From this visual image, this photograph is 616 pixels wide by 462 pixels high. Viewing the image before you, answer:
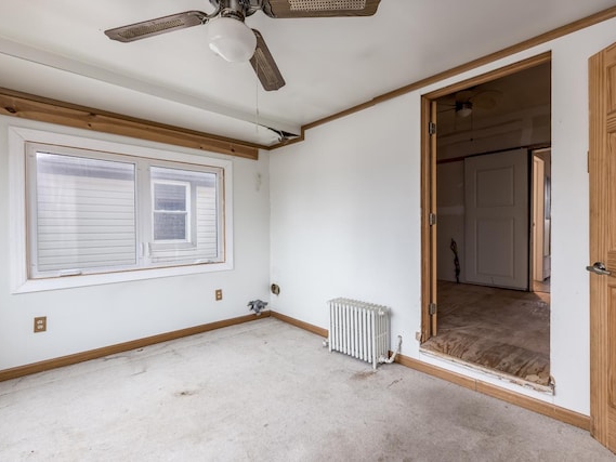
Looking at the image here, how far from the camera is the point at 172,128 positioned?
3349 millimetres

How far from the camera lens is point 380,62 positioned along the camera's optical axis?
220 cm

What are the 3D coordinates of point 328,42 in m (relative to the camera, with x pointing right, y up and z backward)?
(0.13, 1.20, -1.95)

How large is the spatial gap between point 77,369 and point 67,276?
812mm

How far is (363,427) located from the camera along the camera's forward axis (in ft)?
5.96

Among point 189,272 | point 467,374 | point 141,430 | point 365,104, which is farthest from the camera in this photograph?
point 189,272

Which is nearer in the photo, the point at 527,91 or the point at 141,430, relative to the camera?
the point at 141,430

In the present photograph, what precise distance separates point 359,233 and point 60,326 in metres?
2.82

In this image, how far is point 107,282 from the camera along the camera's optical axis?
117 inches

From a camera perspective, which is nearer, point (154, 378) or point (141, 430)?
point (141, 430)

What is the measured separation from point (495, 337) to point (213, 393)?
236 cm

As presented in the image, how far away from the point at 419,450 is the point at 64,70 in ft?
10.7

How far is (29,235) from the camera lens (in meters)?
2.62

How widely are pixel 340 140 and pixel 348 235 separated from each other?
3.27 ft

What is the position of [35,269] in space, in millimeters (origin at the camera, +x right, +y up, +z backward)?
(-2334, -333, -2660)

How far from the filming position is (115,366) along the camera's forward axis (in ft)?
8.92

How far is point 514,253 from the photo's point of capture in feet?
13.9

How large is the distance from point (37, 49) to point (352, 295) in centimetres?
307

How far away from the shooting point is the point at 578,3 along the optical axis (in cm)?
162

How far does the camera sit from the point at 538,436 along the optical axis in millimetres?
1704

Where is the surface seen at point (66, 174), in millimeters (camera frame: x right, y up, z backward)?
(-2193, 512, -2820)

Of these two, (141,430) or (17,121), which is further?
(17,121)

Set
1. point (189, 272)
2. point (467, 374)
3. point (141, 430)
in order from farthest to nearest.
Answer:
point (189, 272) → point (467, 374) → point (141, 430)
